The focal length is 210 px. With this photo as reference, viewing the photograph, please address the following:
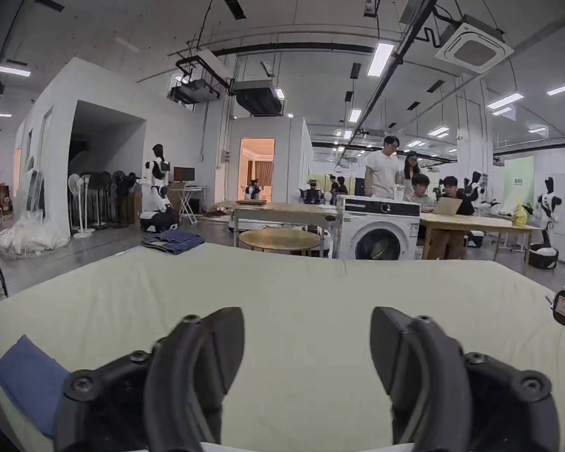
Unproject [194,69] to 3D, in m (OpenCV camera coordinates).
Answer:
(-2.491, -4.141, 4.288)

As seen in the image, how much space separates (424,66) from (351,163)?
4.886 meters

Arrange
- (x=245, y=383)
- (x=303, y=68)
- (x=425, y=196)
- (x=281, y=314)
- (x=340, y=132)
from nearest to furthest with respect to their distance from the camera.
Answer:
(x=245, y=383)
(x=281, y=314)
(x=425, y=196)
(x=303, y=68)
(x=340, y=132)

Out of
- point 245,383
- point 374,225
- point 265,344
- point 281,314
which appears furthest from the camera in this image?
point 374,225

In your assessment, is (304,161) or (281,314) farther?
(304,161)

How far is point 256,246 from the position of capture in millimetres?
1623

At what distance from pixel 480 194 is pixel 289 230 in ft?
12.589

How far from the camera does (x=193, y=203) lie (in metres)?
5.345

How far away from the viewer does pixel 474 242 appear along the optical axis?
9.626ft

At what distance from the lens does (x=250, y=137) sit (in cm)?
617.2

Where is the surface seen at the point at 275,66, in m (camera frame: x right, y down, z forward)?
(-0.364, -5.427, 5.796)

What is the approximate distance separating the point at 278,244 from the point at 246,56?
21.304 ft

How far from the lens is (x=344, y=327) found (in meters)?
0.455

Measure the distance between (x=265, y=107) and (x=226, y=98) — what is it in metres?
1.394

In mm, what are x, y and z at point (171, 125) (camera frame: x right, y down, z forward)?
(-2992, -2563, 4613)

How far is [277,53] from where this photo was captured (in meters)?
5.029

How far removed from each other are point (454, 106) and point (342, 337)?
852.9 centimetres

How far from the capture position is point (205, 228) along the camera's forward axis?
408.0cm

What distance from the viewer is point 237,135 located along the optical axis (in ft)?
20.323

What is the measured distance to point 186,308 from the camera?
1.598 ft

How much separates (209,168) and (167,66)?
11.604ft

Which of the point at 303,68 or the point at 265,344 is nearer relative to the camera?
the point at 265,344

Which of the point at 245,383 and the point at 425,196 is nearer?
the point at 245,383
